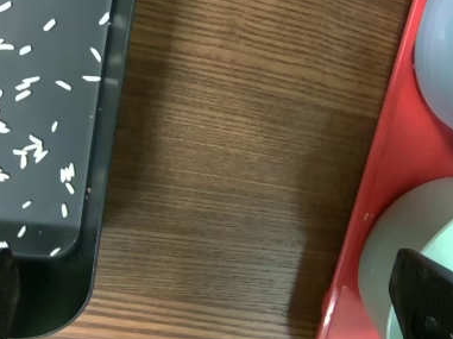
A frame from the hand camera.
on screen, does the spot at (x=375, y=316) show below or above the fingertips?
Below.
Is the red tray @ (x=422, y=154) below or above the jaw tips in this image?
Above.
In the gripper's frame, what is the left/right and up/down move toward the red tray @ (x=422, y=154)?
11.6 cm to the right / 3.0 cm down.
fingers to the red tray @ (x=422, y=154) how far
Approx. 16.3 cm.
